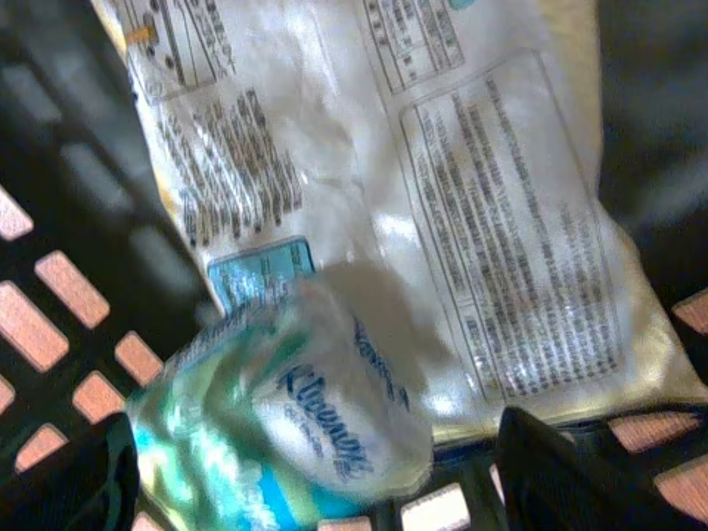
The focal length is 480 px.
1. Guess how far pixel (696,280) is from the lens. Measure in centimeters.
16.5 centimeters
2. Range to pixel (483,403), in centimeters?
12.9 centimeters
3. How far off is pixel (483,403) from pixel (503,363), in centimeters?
1.2 centimeters
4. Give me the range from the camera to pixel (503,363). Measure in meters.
0.127 meters
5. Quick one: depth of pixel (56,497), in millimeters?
67 millimeters
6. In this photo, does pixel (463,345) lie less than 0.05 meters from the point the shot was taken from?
no
